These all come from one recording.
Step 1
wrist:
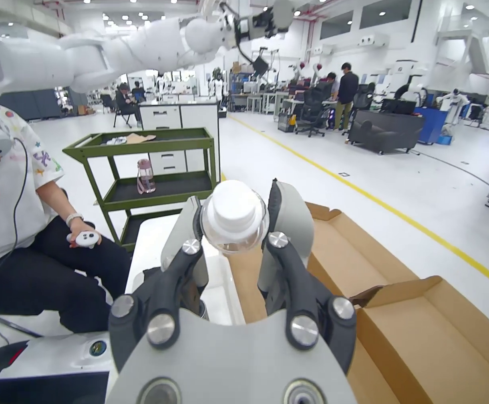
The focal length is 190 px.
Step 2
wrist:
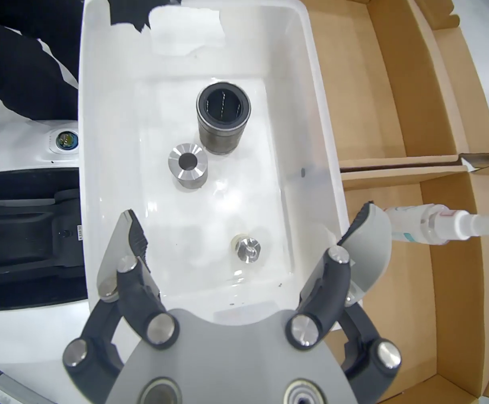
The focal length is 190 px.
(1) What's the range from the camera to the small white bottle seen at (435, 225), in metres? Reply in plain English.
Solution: Depth: 0.17m.
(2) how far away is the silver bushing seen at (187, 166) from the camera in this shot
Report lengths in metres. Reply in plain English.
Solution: About 0.19m from the camera.
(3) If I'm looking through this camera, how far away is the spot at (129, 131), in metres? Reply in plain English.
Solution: Somewhere near 0.22m.
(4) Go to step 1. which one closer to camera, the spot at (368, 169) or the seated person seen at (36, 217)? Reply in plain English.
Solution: The seated person seen at (36, 217), it seems.
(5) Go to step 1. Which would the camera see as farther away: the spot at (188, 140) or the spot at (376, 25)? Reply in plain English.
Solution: I think the spot at (376, 25).
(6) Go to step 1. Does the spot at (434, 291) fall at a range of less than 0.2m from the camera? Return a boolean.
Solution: False
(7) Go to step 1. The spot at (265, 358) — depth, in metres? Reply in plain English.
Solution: Estimated at 0.05m.
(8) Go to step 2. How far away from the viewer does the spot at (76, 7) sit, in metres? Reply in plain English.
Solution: Close to 0.36m.
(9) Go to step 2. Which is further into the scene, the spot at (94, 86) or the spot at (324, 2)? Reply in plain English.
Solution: I'd go with the spot at (324, 2).
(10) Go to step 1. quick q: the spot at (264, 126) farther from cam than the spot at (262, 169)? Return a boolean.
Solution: True
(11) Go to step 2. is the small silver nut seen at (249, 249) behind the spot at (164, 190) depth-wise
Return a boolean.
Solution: False
